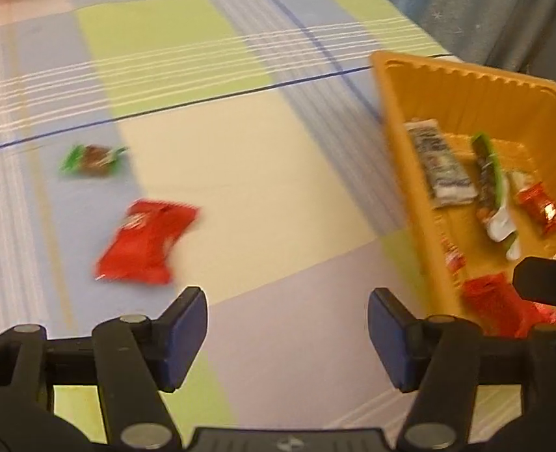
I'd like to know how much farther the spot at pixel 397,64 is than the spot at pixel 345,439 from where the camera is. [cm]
31.6 centimeters.
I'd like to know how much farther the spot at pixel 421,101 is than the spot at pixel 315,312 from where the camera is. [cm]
9.6 centimeters.
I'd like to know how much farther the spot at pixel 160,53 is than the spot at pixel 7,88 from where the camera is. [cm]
5.9 centimeters.
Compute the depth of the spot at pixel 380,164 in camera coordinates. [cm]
39.5 centimeters.
